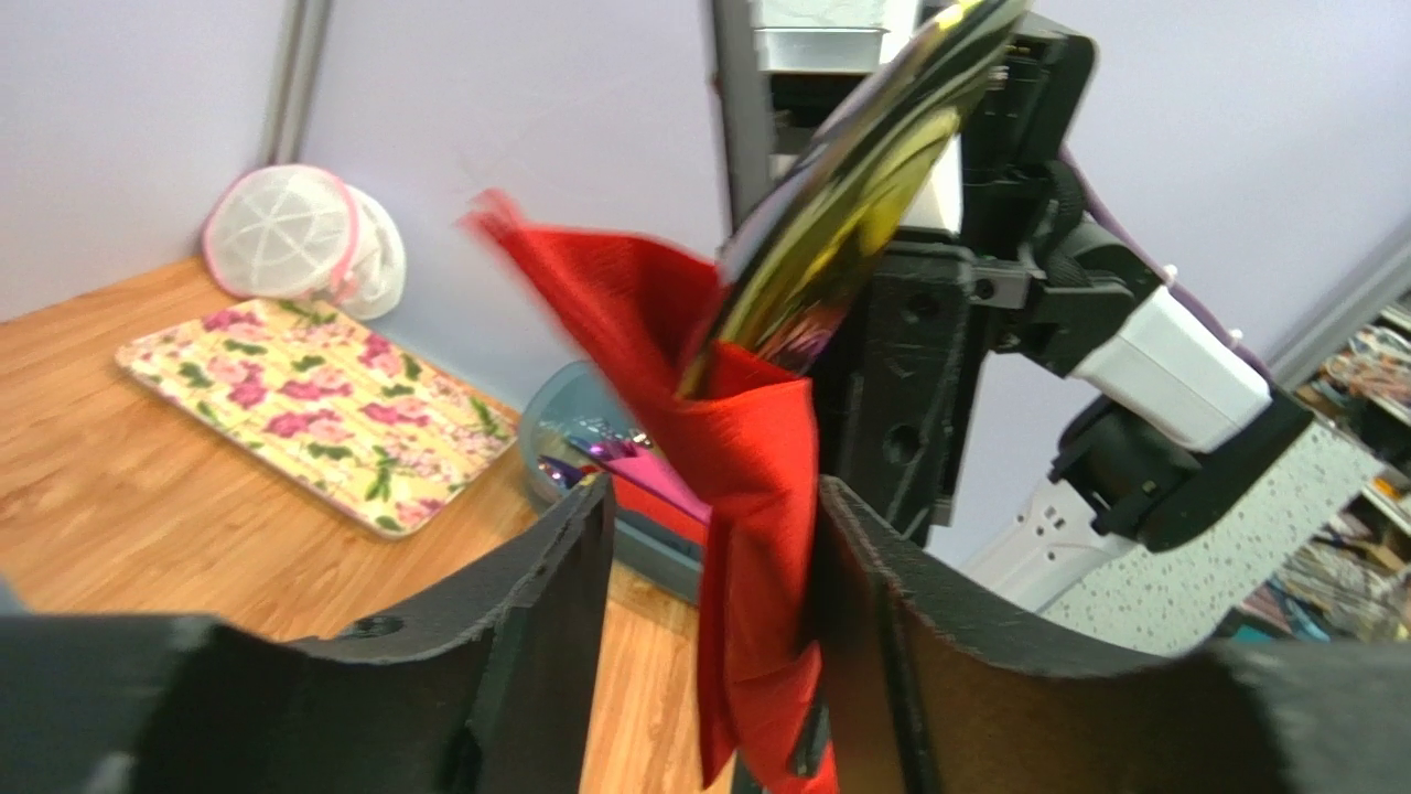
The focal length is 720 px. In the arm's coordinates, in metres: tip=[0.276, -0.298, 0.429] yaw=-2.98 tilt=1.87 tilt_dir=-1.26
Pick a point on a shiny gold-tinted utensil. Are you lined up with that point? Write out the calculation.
Shiny gold-tinted utensil: pixel (836, 208)
Where the gripper would land, going straight down: below the picture
Offset right in the picture ≈ -0.007 m
Offset up in the picture ≈ 0.003 m
Picture right, in the arm's axes = (cos(yaw), sin(yaw)) = (cos(-2.98), sin(-2.98)) = (-0.987, -0.161)
Picture up, in the arm's axes = (-sin(yaw), cos(yaw)) = (0.161, -0.987)
Move = offset right × picture right + offset up × picture up = -0.007 × (-0.987, -0.161) + 0.003 × (0.161, -0.987) = (0.007, -0.002) m
Goal = tip + move = (0.276, -0.298) + (0.007, -0.002) = (0.283, -0.300) m
Distance to move = √(0.007² + (-0.002)²) = 0.007 m
Lined up (within 0.02 m)? 0.007 < 0.02, so yes
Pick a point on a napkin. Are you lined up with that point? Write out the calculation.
Napkin: pixel (746, 497)
Where the gripper would land, going straight down: below the picture
Offset right in the picture ≈ -0.003 m
Offset up in the picture ≈ -0.025 m (as if seen from straight overhead; perspective puts the point's pixel above the landing spot)
Picture right, in the arm's axes = (cos(yaw), sin(yaw)) = (cos(-2.98), sin(-2.98)) = (-0.987, -0.161)
Picture up, in the arm's axes = (-sin(yaw), cos(yaw)) = (0.161, -0.987)
Move = offset right × picture right + offset up × picture up = -0.003 × (-0.987, -0.161) + (-0.025) × (0.161, -0.987) = (-0.001, 0.025) m
Goal = tip + move = (0.276, -0.298) + (-0.001, 0.025) = (0.275, -0.273) m
Distance to move = √((-0.001)² + 0.025²) = 0.025 m
Lined up (within 0.02 m)? 0.025 ≥ 0.02, so no
